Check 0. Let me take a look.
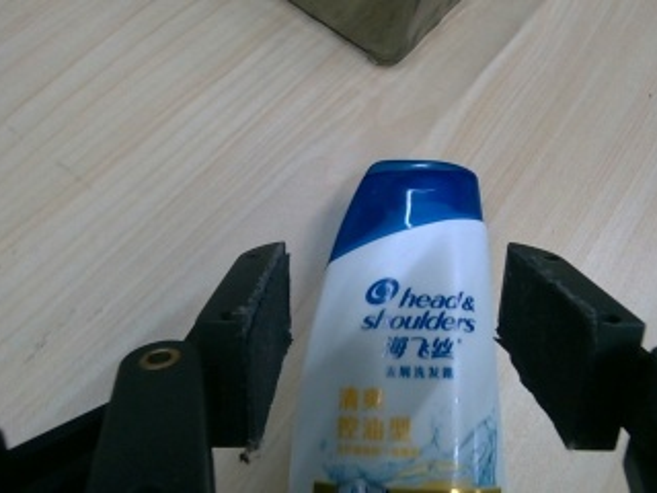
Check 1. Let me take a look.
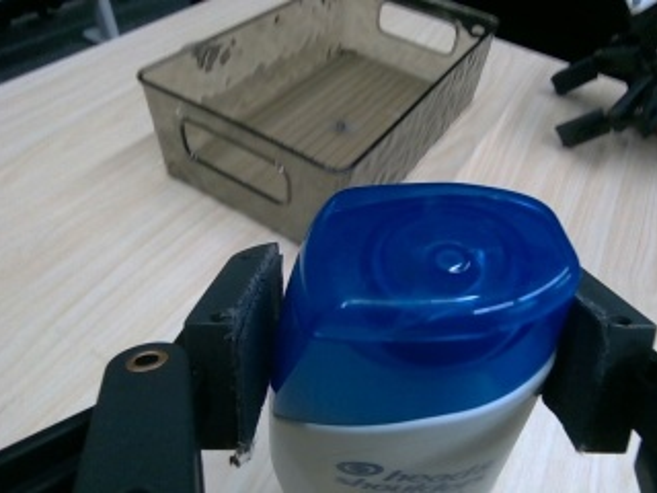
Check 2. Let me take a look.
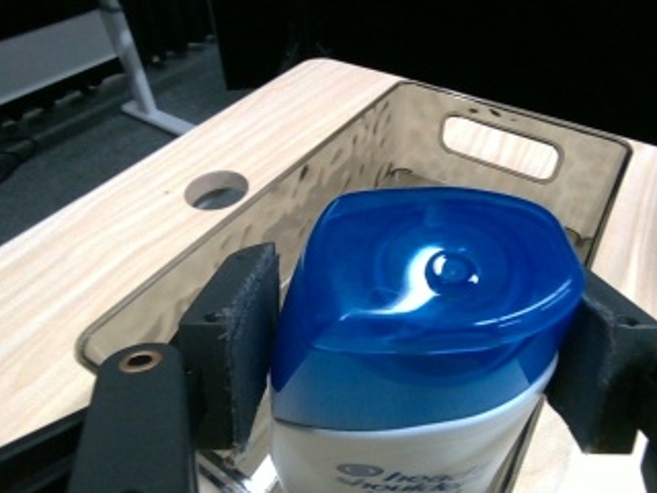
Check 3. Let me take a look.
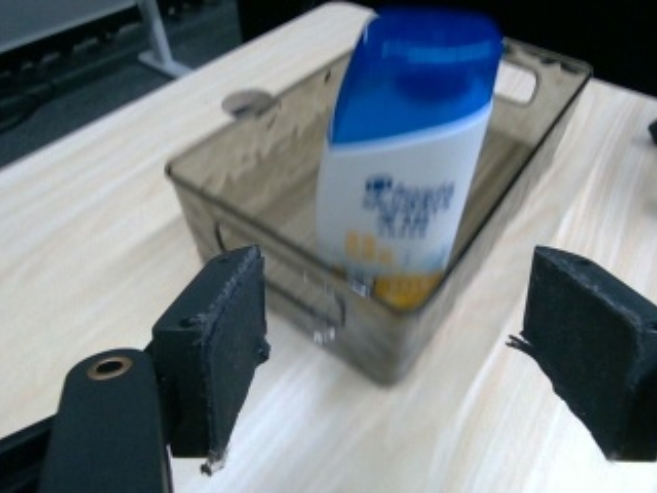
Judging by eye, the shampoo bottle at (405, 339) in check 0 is 12.3 centimeters from the camera.
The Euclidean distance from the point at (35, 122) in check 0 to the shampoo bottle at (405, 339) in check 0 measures 17.1 centimeters.
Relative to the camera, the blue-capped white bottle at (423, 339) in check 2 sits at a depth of 6.7 centimeters.
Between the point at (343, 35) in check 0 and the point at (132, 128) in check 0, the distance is 10.2 centimeters.
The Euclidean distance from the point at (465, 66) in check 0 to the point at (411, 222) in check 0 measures 11.0 centimeters.
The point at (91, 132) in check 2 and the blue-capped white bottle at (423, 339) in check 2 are 187.2 centimeters apart.
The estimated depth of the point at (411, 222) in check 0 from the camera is 13.8 centimeters.
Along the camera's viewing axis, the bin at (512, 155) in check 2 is 37.4 centimeters out.
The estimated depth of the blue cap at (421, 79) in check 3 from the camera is 13.0 centimeters.
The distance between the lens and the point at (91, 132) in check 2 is 166.8 centimeters.
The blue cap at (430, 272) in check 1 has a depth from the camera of 7.3 centimeters.
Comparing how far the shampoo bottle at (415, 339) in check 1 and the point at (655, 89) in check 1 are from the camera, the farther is the point at (655, 89) in check 1.
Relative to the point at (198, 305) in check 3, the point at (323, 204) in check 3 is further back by 10.5 centimeters.
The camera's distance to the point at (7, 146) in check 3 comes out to 144.7 centimeters.
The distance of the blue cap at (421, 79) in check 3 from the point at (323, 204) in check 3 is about 6.6 centimeters.
